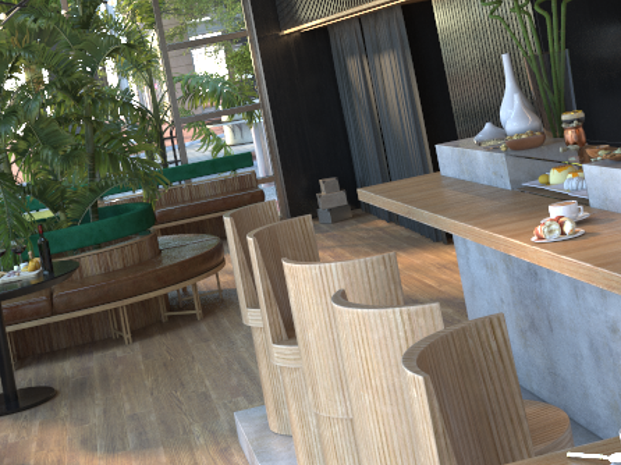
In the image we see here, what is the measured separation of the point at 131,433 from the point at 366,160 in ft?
21.3

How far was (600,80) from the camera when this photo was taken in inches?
299

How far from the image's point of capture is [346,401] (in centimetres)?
392

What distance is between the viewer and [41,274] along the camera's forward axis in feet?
24.8

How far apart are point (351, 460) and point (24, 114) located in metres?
5.72

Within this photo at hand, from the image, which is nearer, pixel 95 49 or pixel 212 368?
pixel 212 368

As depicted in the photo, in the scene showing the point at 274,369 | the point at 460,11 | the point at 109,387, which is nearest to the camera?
the point at 274,369

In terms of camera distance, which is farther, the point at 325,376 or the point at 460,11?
the point at 460,11

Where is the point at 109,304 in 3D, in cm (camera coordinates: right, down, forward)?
(-139, 49, 873)

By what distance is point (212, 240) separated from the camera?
9.81m

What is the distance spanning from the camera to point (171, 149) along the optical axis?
13480 mm

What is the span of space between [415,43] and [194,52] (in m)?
3.68

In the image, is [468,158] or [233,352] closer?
[468,158]

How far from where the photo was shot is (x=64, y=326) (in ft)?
30.0

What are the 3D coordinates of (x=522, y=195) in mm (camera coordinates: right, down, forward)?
(840, -150, 4958)

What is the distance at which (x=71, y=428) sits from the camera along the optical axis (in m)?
6.95

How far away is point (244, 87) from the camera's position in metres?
13.6

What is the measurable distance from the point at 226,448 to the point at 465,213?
196cm

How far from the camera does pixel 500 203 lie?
4.85 meters

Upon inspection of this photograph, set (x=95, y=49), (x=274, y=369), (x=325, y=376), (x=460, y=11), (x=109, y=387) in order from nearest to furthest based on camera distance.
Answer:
(x=325, y=376) → (x=274, y=369) → (x=109, y=387) → (x=460, y=11) → (x=95, y=49)

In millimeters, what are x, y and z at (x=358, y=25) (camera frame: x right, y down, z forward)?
(464, -1974, 11756)

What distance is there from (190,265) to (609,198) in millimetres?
5231

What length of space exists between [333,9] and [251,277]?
546cm
